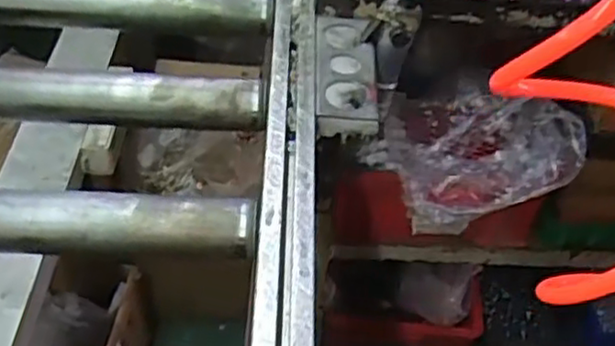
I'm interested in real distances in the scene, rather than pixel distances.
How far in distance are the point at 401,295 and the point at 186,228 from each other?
0.682 metres

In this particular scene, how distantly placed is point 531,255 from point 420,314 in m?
0.222

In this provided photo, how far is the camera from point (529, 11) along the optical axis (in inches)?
28.53

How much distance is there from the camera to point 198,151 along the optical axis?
119.6 cm

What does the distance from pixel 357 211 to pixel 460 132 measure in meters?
0.197

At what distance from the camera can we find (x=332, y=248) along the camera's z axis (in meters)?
0.977

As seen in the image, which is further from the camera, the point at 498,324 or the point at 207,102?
the point at 498,324

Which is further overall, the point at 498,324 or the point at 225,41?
the point at 498,324

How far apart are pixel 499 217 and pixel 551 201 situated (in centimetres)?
8.1

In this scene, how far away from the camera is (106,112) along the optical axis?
62.8 centimetres

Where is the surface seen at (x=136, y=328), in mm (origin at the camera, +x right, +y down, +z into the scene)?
(-268, 244, 1098)

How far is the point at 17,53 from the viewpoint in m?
1.228

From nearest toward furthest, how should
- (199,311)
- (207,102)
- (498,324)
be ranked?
(207,102), (199,311), (498,324)

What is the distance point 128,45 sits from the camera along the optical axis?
1.207 m

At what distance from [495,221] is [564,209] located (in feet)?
0.303

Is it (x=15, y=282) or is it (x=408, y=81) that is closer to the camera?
(x=15, y=282)

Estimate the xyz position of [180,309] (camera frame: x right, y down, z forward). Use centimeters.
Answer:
(-21.9, 23.6, 120.2)

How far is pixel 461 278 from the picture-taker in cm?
111.3

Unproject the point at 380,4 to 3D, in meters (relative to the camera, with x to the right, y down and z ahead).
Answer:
(0.072, -0.166, 0.683)

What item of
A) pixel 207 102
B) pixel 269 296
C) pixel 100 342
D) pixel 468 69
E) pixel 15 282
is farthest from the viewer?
pixel 100 342

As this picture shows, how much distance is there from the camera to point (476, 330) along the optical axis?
1.173 m

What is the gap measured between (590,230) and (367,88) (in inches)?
21.77

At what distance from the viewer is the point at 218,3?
719 mm
